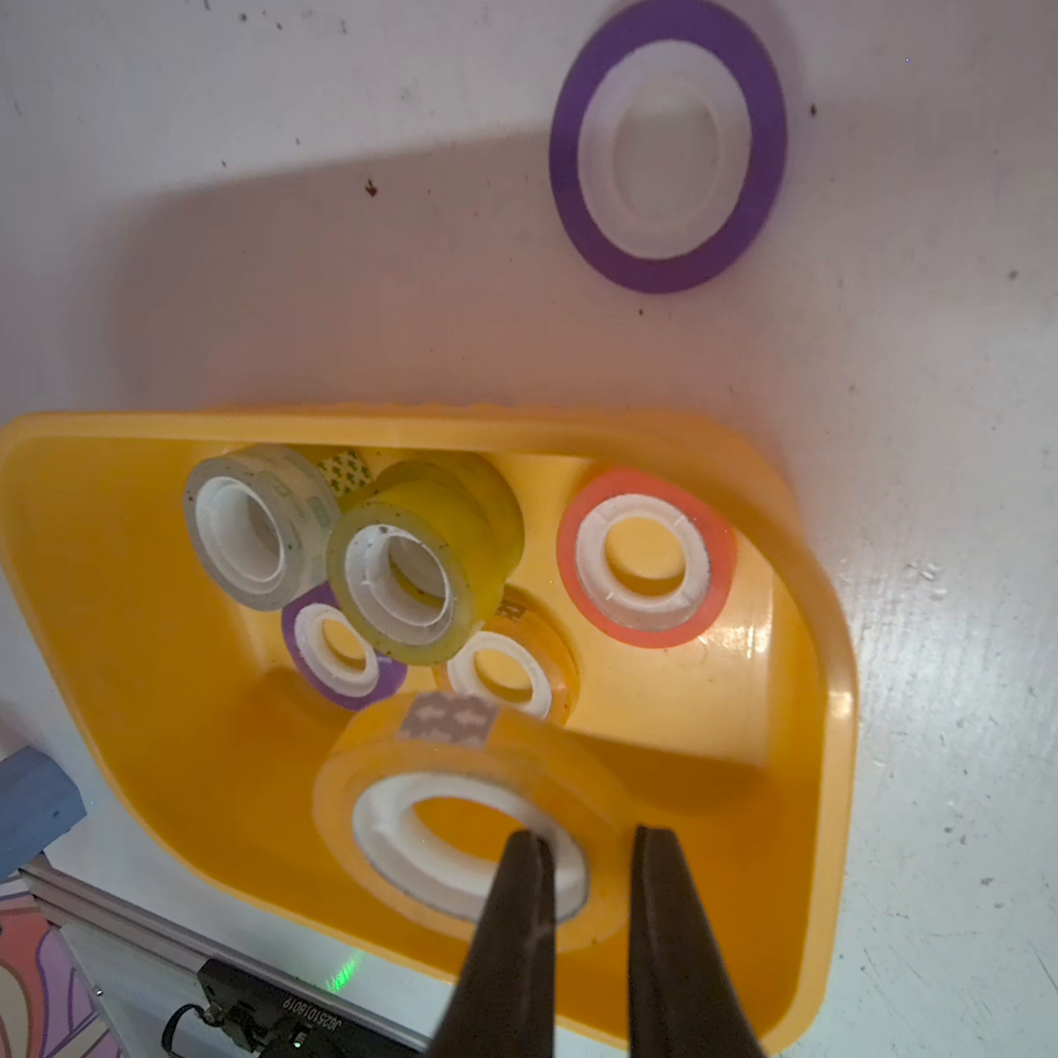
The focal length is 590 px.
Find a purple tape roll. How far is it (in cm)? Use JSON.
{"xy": [676, 270], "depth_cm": 14.4}
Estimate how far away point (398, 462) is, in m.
0.19
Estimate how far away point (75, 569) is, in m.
0.20
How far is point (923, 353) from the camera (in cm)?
13.8
